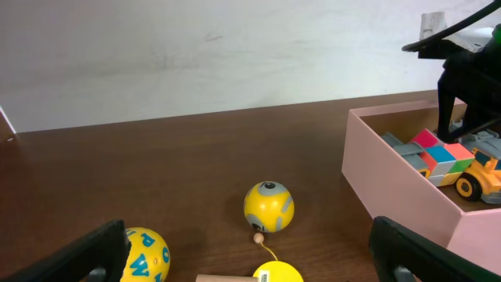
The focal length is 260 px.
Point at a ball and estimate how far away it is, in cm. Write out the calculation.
Location: (268, 203)
Edge pixels: (269, 181), (269, 232)
Size in pixels = 232 - 181 = 51 px
Actual size ~ 5.5 cm
Depth = focal length * actual size / size in pixels = 260 * 5.5 / 51 = 28.0 cm
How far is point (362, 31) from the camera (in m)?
0.551
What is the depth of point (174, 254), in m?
0.285
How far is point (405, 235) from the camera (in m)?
0.076
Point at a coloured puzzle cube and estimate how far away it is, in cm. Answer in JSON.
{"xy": [425, 138], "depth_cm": 32.4}
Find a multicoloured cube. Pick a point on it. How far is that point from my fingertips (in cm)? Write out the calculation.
Where the fingertips would meet: at (248, 231), depth ~ 9.5 cm
Multicoloured cube: at (437, 157), depth ~ 29.4 cm
Ahead = object depth - fingertip depth = 29.4 - 9.5 = 19.9 cm
Right of the fingertips ~ 21.8 cm
Down from the fingertips ~ -1.5 cm
Straight-line distance = sqrt(ahead**2 + right**2 + down**2) = sqrt(19.9**2 + 21.8**2 + (-1.5)**2) = 29.6 cm
